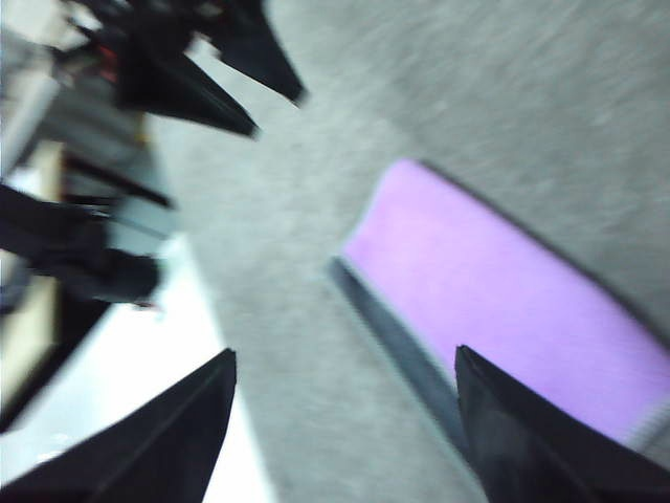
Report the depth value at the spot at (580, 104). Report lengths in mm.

It's roughly 310 mm from the lens.

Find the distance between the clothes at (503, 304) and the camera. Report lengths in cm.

The depth is 29.1 cm.

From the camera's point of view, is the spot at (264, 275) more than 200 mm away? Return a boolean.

true

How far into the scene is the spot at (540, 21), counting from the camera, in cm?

Approximately 35.3 cm.

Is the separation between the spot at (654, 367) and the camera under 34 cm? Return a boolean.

true

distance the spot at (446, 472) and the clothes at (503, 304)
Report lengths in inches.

Somewhere around 4.2 in.

